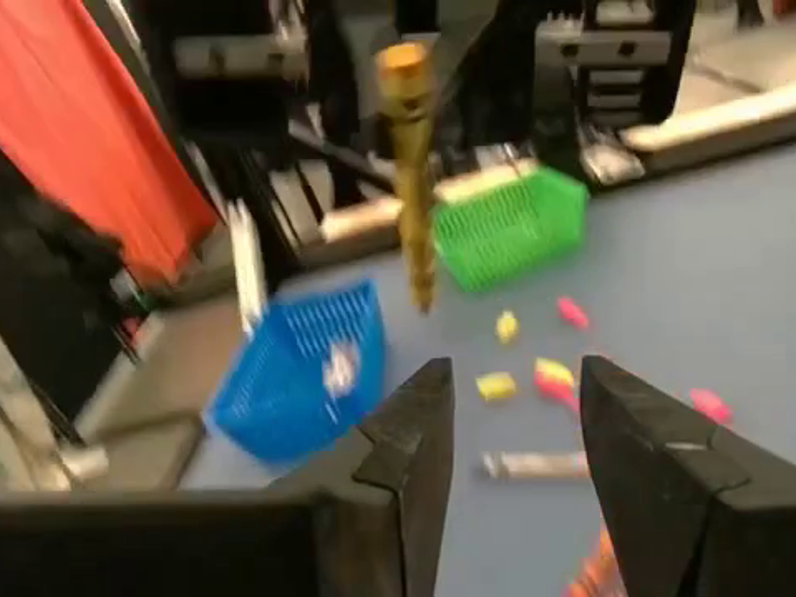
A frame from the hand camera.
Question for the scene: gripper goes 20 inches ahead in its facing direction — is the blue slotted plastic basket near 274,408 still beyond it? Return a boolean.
false
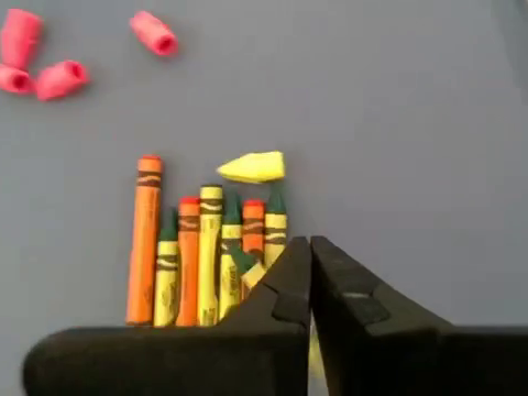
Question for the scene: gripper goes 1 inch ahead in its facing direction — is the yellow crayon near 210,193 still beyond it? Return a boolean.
true
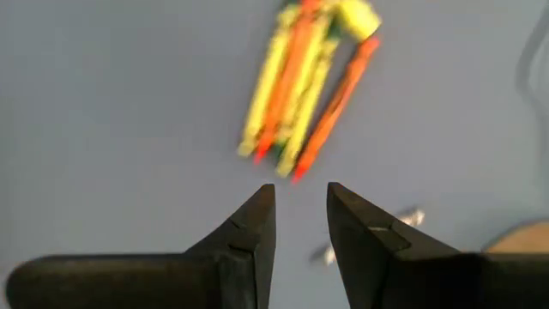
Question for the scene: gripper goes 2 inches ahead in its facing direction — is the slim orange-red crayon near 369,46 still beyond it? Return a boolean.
true
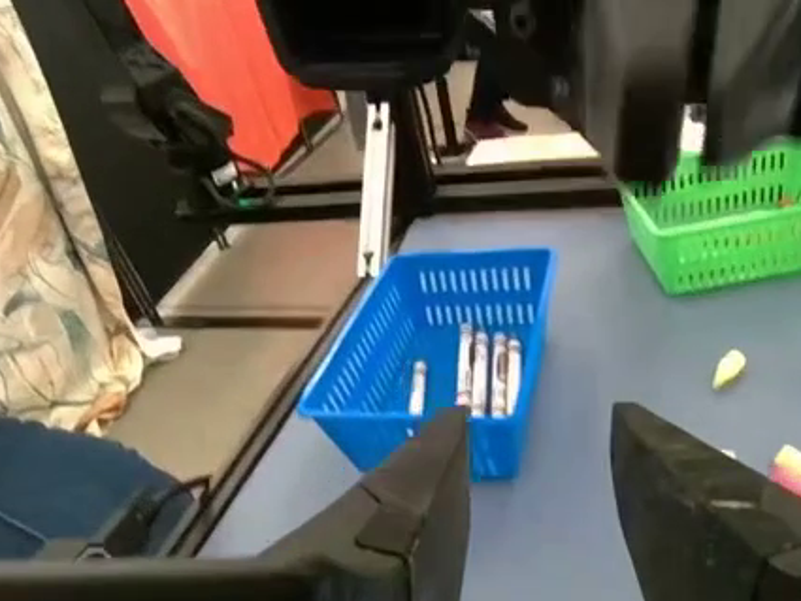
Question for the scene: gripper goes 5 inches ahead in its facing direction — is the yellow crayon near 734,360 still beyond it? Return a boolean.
true
